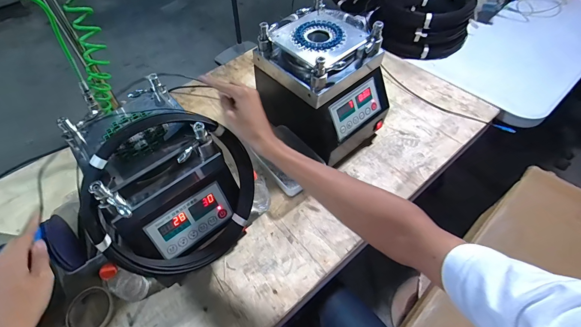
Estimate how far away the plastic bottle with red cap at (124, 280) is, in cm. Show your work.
Edges: (98, 272), (148, 293)
True size ~ 10.4 cm
Size in pixels = sqrt((148 - 98)**2 + (293 - 272)**2) = 54 px
Focal length ~ 280 px
Depth = focal length * true size / size in pixels = 280 * 10.4 / 54 = 53.9 cm
